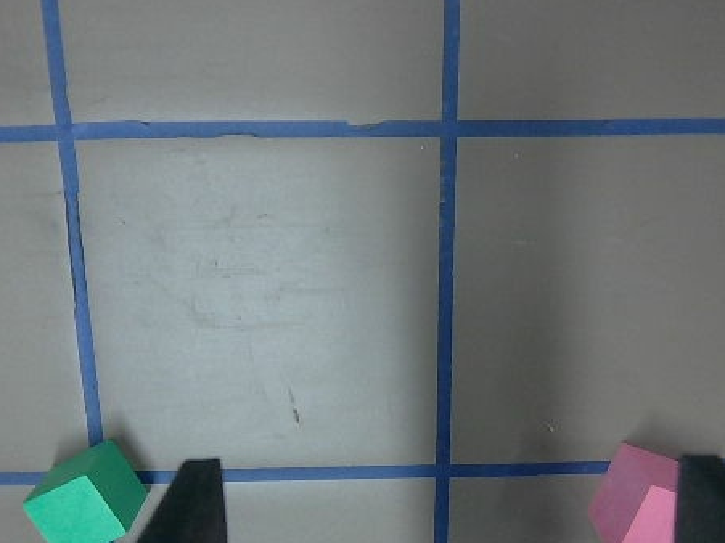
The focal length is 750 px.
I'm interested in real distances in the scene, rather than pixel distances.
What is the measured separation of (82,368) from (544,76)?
35.7cm

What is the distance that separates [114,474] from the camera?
0.509 meters

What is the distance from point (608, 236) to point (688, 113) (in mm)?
92

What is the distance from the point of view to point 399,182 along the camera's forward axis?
481 millimetres

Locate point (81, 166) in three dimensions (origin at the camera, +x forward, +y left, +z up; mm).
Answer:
(480, 176, 66)

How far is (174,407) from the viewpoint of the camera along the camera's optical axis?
1.700 feet

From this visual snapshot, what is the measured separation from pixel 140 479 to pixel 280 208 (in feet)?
0.715

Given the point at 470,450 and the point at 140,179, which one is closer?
the point at 140,179

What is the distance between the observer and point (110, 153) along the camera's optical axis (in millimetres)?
478

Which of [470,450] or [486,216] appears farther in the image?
[470,450]

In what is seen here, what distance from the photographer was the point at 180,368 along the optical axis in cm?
51.2

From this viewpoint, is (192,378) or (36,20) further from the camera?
(192,378)

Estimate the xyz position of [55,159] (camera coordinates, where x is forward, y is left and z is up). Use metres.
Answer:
(0.479, 0.191, 0.070)

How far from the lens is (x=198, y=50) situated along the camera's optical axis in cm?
46.3

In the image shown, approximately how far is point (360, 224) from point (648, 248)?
19.1 centimetres

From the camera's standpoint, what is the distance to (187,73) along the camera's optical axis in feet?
1.531

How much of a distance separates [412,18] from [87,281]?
0.266m

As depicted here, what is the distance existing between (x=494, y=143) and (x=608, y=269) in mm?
114

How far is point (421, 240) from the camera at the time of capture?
49.0 cm

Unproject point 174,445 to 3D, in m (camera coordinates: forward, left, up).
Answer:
(0.525, 0.130, -0.121)

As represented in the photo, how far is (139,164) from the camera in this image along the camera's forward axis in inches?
18.89
